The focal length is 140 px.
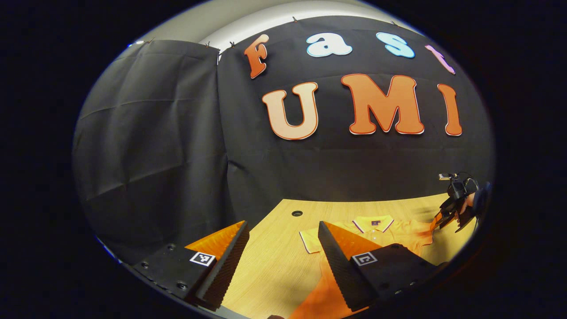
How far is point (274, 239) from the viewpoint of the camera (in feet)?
1.434

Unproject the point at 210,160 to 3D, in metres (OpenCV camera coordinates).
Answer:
(-0.402, -0.015, 0.710)

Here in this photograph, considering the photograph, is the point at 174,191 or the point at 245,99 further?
the point at 245,99

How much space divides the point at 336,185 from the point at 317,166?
5.73 inches

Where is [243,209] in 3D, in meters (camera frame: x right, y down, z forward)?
(-0.237, 0.321, 0.784)

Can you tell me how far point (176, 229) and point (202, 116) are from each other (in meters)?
0.718

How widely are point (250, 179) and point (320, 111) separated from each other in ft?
1.792

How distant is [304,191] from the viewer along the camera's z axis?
721mm

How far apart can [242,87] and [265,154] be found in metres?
0.466

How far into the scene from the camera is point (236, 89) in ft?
2.306

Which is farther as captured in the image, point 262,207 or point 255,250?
point 262,207

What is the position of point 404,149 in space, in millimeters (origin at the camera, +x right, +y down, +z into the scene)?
(548, -65, 467)

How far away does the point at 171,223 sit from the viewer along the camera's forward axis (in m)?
0.483

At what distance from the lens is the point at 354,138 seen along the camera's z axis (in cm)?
54.7

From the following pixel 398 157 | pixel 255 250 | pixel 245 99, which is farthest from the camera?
pixel 245 99

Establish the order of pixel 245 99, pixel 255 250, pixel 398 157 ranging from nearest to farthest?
pixel 255 250 → pixel 398 157 → pixel 245 99

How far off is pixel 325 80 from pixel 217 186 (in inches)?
32.36

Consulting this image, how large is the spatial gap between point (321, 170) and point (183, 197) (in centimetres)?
71.3

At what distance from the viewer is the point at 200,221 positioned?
2.027 ft

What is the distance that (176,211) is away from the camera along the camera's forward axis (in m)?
0.527

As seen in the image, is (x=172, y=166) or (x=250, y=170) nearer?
(x=172, y=166)

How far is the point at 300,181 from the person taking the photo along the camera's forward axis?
0.719 m

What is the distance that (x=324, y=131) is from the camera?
59.5 centimetres
